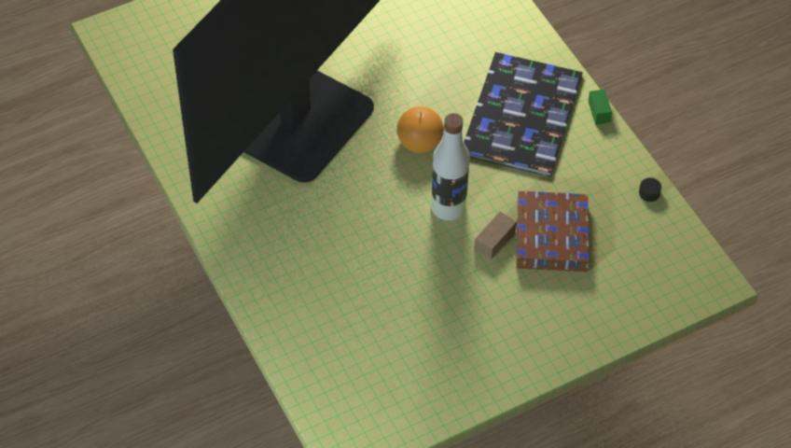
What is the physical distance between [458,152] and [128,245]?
52.52 inches

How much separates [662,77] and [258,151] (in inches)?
60.30

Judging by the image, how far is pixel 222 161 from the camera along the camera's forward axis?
2.89 meters

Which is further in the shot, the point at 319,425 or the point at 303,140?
the point at 303,140

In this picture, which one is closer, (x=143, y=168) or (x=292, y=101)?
(x=292, y=101)

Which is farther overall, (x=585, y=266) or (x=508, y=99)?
(x=508, y=99)

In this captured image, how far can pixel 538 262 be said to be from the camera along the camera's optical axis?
292.9 cm

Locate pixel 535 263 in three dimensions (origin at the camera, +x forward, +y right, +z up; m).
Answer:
(2.931, 0.231, -0.065)

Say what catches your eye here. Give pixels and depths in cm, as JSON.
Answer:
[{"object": "bottle", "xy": [451, 172], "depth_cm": 289.3}, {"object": "block", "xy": [600, 106], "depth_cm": 311.1}]

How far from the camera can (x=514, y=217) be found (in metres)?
3.01

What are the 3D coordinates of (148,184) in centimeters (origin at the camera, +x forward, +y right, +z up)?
(409.5, -56.8, 9.1)

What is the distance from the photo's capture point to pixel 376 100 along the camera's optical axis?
315.3 centimetres

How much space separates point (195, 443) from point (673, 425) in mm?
1004

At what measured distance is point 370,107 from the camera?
3130 millimetres

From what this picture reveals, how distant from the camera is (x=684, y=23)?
14.443ft

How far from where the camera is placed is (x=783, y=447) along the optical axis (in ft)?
12.19

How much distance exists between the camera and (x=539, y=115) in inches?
122.92

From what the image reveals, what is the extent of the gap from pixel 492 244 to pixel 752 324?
115.3 cm
